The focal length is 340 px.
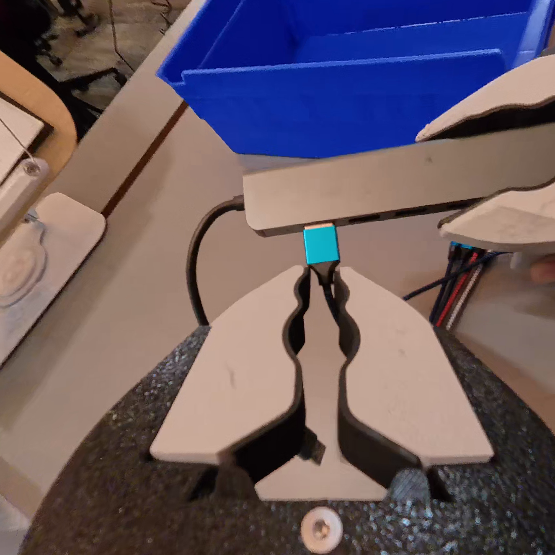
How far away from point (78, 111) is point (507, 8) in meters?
2.02

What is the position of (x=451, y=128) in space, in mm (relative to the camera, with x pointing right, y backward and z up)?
(71, -130, 59)

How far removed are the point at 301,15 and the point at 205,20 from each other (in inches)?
5.42

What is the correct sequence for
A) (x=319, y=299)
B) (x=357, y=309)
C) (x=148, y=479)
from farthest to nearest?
(x=319, y=299), (x=357, y=309), (x=148, y=479)

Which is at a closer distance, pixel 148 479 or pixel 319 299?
pixel 148 479

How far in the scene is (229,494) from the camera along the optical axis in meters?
0.06

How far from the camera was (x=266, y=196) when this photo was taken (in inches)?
5.65

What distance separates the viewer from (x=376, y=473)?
0.220 feet

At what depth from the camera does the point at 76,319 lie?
39.2cm

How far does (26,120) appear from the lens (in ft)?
1.13

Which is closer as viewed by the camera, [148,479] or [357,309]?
[148,479]

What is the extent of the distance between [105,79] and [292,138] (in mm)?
2712

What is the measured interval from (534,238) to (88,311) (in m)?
0.41

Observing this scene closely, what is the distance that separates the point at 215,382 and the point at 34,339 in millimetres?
412

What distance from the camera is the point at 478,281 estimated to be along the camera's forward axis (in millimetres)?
220

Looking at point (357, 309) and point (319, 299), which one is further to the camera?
point (319, 299)

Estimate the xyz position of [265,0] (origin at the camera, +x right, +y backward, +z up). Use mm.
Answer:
(-7, -402, 305)

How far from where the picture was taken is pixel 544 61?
12.4 centimetres

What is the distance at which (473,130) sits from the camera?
13.0 cm

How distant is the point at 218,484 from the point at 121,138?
1.840 ft

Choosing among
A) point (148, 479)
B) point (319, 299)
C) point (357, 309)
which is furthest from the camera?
point (319, 299)

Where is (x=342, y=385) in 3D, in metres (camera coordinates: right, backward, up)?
(0.016, -0.074, -0.025)

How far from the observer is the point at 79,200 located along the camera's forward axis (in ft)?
1.64
